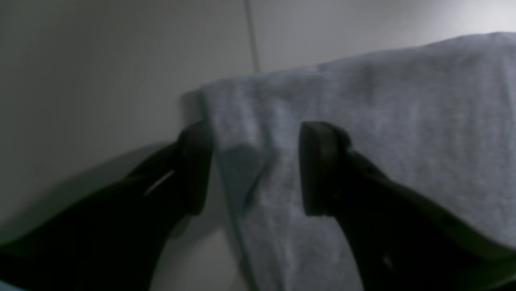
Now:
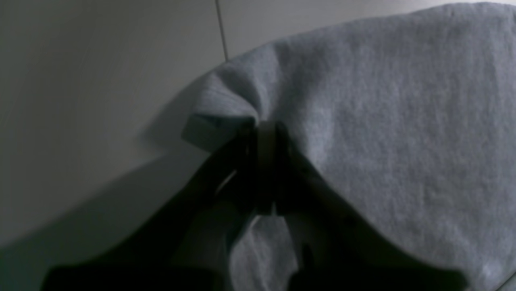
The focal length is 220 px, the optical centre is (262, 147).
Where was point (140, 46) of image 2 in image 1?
[191, 74]
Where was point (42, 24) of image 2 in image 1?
[116, 56]
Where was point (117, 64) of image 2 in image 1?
[171, 88]
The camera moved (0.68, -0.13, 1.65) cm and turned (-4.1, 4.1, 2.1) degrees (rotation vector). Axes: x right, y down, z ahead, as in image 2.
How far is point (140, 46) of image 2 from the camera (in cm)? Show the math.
Same point in image 1: (191, 74)
Lens distortion: small
Corrected for the turn = (191, 74) rotated by (4.1, -4.1, -2.1) degrees = (168, 57)
Shift in x = 168 − 140 = 28 px
Pixels from centre = 168 − 262 = -94 px
Depth = (focal length × move right − pixels from centre × move ahead) / shift = (220 × 0.68 − (-94) × 1.65) / 28 = (149.6 − (-155.1)) / 28 = 304.7 / 28 = 10.9 cm
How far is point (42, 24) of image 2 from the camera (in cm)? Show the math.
Same point in image 1: (116, 56)
Lens distortion: too large to triangulate
Estimated depth ≈ 9.9 cm
